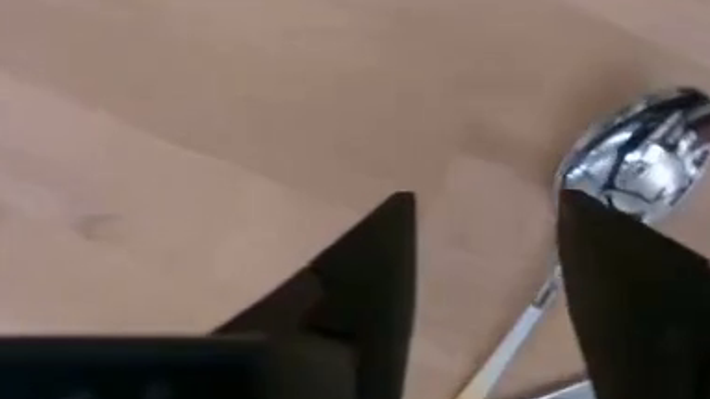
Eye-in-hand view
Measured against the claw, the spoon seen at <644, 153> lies right.
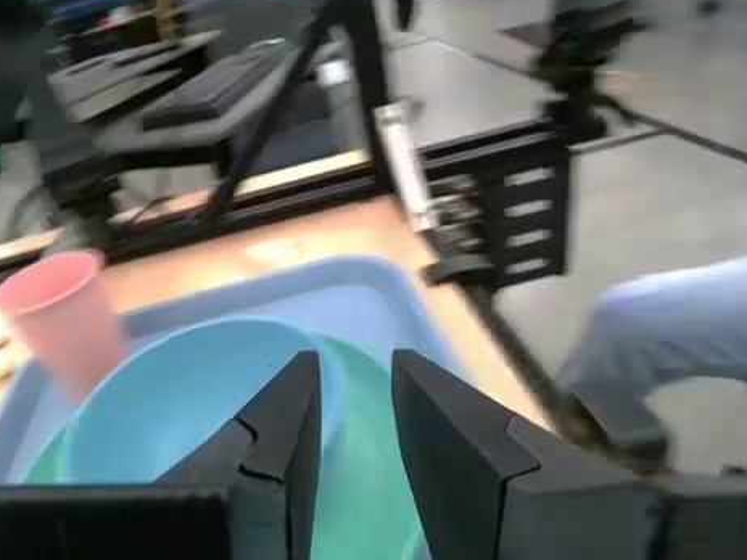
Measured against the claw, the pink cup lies left.
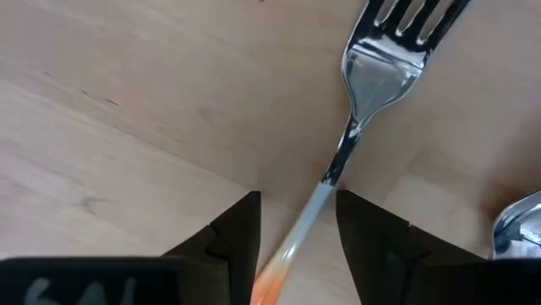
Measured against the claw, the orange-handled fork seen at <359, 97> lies right.
